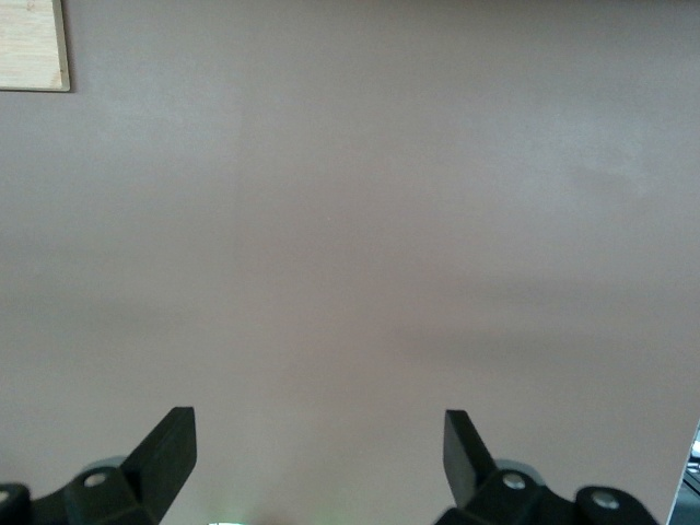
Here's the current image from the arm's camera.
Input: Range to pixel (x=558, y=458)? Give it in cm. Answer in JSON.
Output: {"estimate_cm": 68.0}
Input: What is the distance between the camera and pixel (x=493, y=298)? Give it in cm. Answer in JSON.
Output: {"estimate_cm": 62.1}
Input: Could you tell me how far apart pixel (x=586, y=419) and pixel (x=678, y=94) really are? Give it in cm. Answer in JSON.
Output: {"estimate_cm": 49.1}
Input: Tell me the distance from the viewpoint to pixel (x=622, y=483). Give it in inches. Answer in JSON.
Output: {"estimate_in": 27.3}
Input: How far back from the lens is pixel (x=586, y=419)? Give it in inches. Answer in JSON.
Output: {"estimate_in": 26.2}
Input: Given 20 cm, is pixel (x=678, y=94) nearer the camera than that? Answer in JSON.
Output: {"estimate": false}
